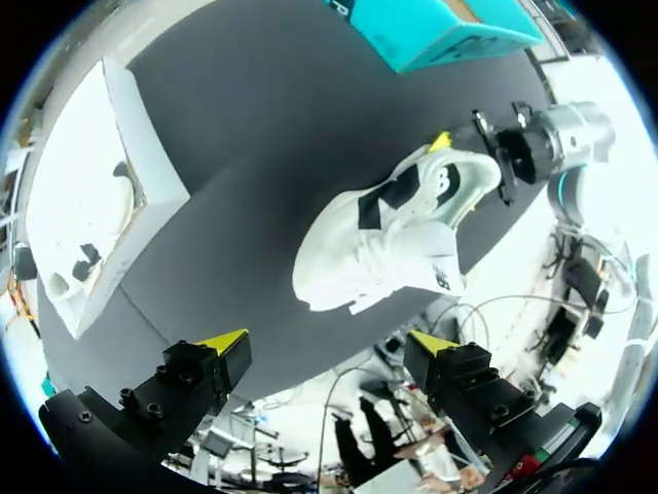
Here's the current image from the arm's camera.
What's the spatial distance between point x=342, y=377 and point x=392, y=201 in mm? 1029 mm.
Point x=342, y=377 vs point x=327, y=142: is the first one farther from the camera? Yes.
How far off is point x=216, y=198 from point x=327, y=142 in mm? 160 mm.
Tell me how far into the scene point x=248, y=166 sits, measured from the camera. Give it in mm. 245 mm.
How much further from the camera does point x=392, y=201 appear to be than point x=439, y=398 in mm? 154 mm.
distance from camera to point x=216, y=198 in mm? 248 mm.
